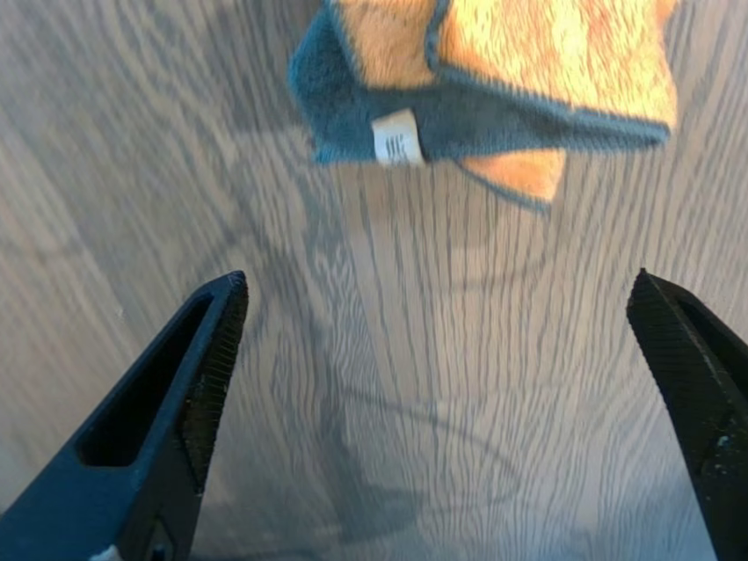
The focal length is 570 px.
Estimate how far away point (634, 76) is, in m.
0.162
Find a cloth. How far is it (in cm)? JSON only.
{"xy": [530, 80], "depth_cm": 17.2}
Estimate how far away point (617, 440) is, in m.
0.412
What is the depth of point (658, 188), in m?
0.271
